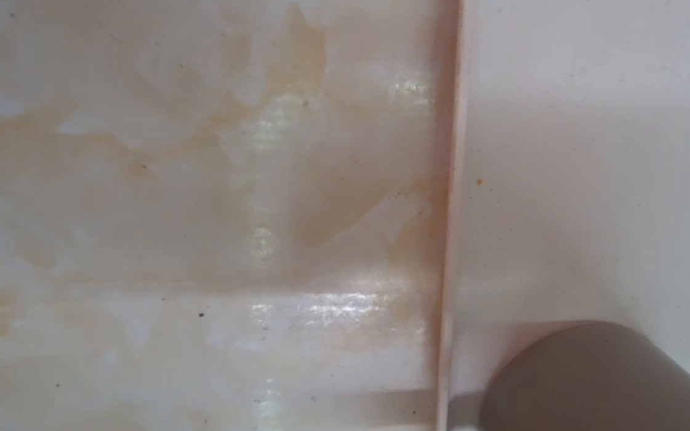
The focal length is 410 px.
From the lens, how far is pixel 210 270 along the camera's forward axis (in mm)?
133

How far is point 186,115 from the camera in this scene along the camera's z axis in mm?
121

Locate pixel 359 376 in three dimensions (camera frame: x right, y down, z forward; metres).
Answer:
(0.006, 0.053, 0.142)

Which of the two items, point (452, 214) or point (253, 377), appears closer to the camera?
point (452, 214)

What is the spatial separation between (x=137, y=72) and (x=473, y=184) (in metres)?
0.094

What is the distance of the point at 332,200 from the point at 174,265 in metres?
0.051

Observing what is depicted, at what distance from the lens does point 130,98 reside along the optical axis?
0.395ft

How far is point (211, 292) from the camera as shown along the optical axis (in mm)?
135

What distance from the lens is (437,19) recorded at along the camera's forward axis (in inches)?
4.39

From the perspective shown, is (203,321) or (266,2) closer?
(266,2)

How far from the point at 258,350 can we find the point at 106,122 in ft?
0.246

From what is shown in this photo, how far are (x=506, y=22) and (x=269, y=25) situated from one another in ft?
0.206

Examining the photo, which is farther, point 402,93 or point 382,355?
point 382,355

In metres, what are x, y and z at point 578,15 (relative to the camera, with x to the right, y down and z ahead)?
(0.064, -0.052, 0.107)

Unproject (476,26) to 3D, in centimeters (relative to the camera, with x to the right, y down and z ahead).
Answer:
(3.6, -4.8, 10.9)

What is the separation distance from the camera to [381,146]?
121 mm

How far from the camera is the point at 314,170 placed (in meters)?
0.124

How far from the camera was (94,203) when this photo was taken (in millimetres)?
128

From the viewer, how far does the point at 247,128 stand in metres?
0.121

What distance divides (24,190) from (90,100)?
0.031 meters

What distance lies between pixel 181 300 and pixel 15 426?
69 mm
